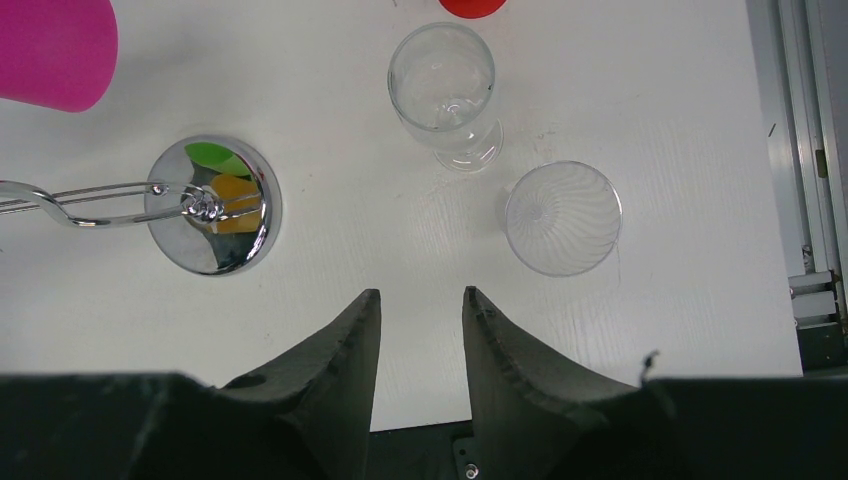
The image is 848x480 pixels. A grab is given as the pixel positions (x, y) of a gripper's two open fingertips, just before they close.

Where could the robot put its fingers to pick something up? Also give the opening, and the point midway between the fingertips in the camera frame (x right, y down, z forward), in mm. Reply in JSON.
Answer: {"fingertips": [[529, 283], [581, 148]], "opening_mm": 76, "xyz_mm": [69, -14, 229]}

